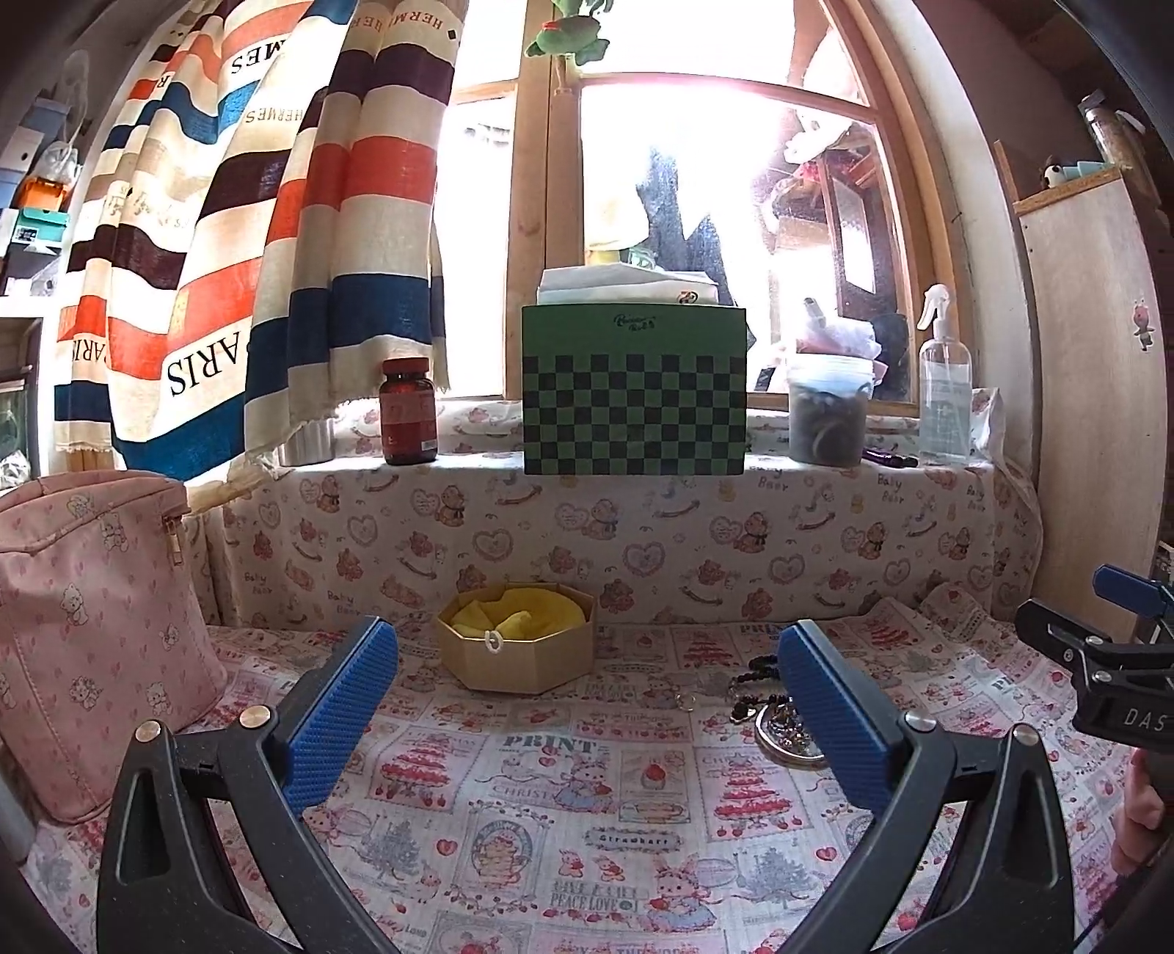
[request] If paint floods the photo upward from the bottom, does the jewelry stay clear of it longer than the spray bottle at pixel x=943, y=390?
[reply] no
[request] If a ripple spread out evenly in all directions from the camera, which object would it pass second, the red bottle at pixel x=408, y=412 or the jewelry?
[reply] the red bottle
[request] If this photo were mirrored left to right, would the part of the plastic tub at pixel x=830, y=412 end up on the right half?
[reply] no
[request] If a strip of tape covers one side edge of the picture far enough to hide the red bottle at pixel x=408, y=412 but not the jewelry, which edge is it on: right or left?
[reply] left
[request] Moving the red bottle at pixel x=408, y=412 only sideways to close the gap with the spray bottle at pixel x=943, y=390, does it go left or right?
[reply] right
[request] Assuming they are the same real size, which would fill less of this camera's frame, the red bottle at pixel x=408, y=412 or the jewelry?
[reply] the red bottle
